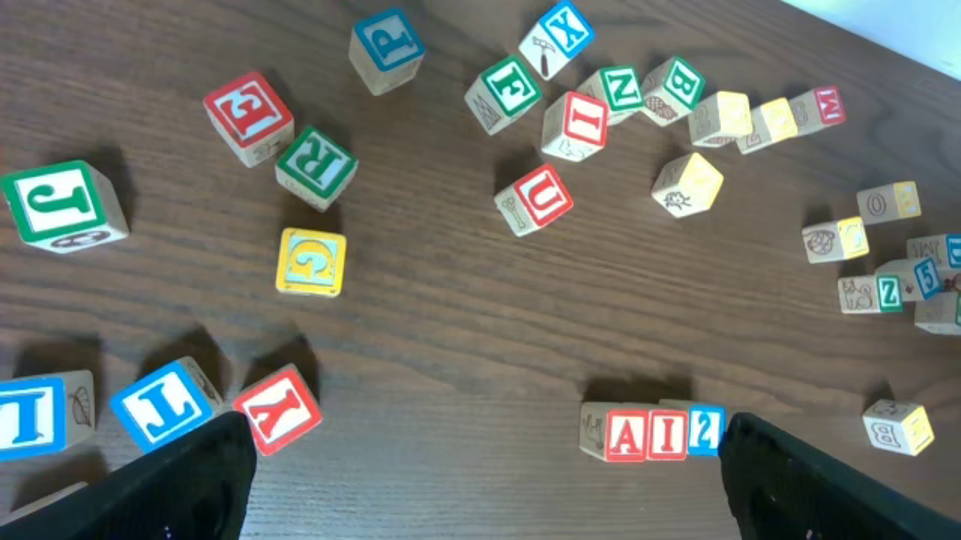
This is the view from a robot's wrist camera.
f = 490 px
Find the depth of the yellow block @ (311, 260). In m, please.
Estimated at 0.236 metres.

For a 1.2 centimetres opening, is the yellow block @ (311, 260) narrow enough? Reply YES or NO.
NO.

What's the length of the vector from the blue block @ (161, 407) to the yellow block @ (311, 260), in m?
Estimated: 0.089 metres.

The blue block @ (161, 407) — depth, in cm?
Looks like 20.8 centimetres.

